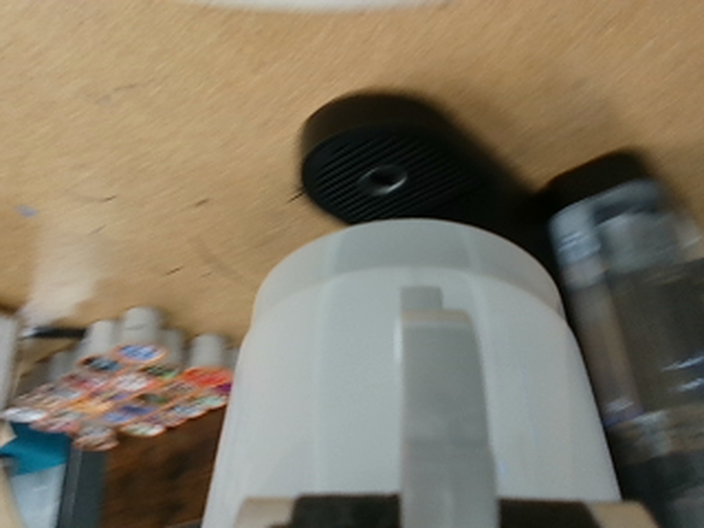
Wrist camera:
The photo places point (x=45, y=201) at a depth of 524 mm.
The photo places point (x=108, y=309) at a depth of 686 mm.
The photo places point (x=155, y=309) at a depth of 687 mm.
